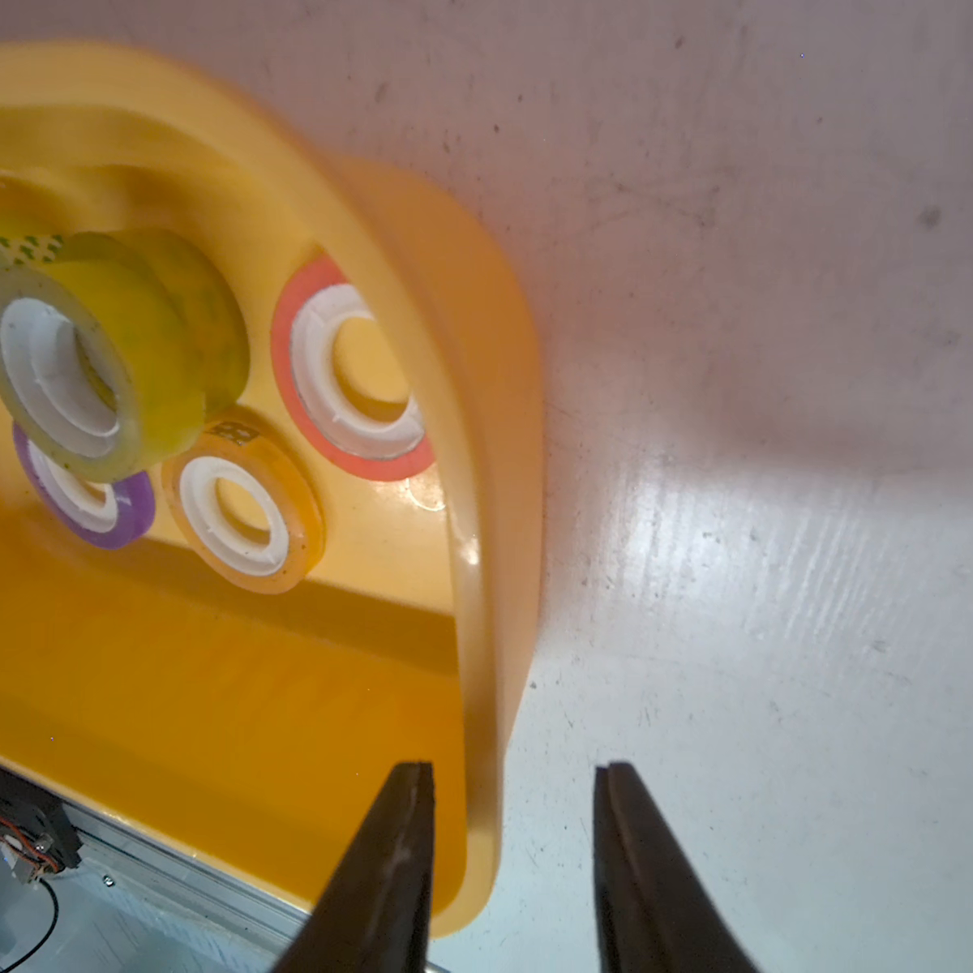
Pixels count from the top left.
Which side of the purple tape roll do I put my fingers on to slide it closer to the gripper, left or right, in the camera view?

left

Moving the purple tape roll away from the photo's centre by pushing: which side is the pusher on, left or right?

right

